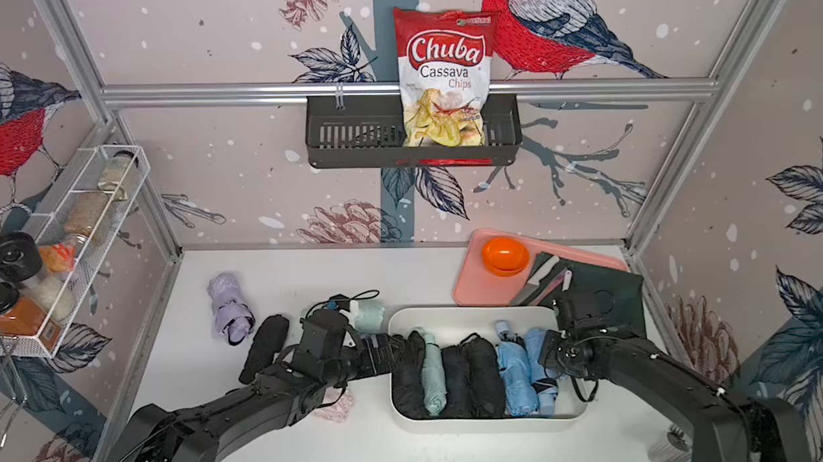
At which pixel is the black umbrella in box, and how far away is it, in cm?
(406, 376), 92.6 cm
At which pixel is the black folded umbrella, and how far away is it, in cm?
(462, 385), 92.4 cm
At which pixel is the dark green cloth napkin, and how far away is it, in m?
(620, 295), 1.105 m
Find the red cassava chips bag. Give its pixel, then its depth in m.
(446, 56), 0.827 m
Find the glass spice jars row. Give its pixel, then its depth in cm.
(86, 217), 77.9 cm
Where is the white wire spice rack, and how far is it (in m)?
(34, 287), 0.657 m
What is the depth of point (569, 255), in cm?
121.2
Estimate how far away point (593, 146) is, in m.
1.09
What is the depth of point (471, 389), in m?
0.92
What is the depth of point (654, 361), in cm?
59.2
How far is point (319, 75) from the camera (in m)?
0.96
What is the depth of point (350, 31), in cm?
89.6
